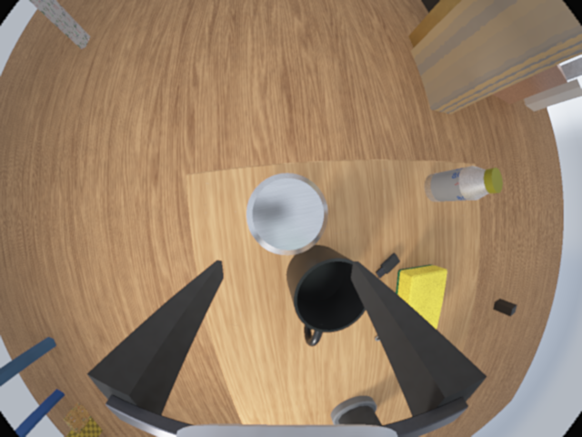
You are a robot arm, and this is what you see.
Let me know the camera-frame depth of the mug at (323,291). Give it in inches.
~10.8 in
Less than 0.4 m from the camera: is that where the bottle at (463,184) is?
Yep
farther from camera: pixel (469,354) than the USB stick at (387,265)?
Yep
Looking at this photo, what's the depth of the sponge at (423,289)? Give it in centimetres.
~25.3 cm
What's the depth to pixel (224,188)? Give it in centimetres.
~25.9 cm
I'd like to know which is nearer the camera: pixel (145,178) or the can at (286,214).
The can at (286,214)
